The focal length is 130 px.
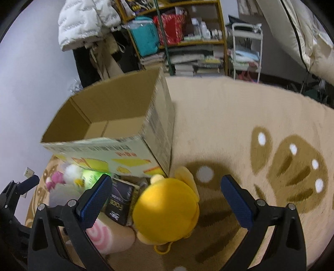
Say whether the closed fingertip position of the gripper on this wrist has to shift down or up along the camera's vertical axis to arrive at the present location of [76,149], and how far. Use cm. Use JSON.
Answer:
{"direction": "up", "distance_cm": 2.2}

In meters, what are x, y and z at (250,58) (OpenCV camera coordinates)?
(0.516, -0.494, 0.556)

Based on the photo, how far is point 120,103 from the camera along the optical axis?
0.259m

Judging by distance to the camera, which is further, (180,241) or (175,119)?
(175,119)

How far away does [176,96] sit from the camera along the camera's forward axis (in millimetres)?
325

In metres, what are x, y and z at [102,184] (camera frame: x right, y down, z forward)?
(-0.049, 0.036, 0.087)

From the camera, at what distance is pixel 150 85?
215 millimetres

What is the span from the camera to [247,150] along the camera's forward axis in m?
0.187

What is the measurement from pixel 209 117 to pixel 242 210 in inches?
8.44

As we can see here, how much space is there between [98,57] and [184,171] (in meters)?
1.076

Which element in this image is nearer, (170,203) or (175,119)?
(170,203)

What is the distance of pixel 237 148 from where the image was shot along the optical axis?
19.6 centimetres

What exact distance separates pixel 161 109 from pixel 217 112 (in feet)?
0.459

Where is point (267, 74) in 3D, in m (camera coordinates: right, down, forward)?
(1.009, -0.645, 0.874)

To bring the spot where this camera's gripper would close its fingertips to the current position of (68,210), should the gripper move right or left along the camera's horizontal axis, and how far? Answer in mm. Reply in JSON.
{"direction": "left", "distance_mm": 61}

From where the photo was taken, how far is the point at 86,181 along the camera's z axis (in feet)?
0.636

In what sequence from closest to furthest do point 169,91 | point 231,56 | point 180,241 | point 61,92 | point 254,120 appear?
1. point 180,241
2. point 254,120
3. point 169,91
4. point 231,56
5. point 61,92

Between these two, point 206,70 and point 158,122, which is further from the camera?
point 206,70

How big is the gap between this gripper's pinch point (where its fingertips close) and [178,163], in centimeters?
8.3

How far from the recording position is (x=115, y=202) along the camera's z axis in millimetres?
161

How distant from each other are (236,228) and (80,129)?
39.9 cm

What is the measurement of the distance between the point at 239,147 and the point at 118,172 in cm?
20.9

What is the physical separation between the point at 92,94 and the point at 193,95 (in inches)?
9.59

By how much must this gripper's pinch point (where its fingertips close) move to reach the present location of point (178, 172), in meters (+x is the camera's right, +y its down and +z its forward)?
(0.015, 0.010, 0.039)

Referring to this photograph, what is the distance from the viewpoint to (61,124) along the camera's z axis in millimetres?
229

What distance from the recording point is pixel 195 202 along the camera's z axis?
14.2 cm

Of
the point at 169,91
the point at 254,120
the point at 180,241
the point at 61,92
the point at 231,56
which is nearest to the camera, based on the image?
the point at 180,241
